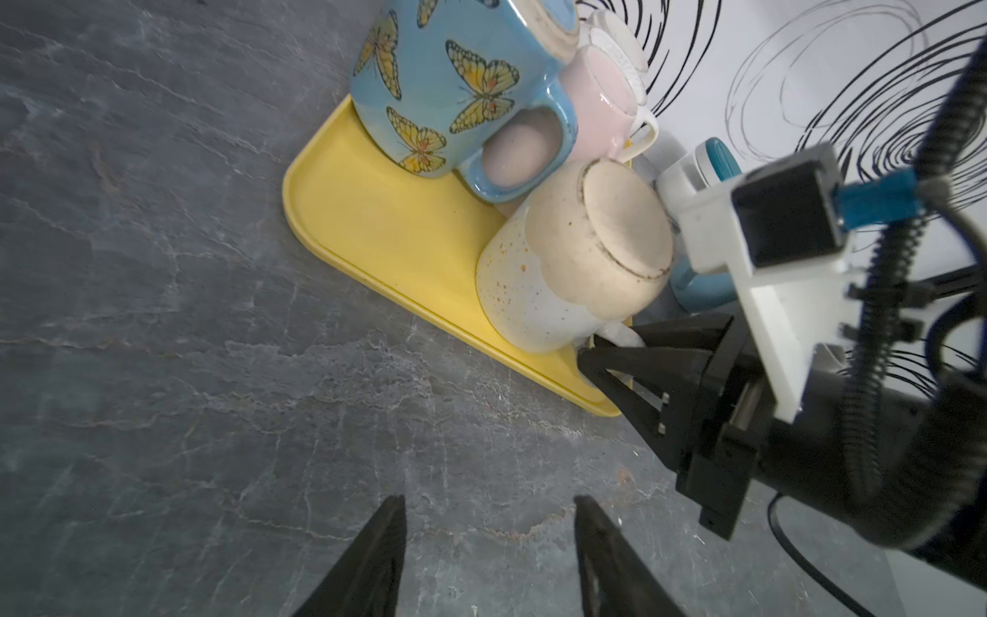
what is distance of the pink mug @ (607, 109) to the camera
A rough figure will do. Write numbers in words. Twenty-one centimetres.
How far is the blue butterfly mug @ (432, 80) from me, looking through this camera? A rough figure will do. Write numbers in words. Seventeen centimetres.
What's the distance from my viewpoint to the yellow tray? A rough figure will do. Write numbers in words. Twenty-two centimetres.
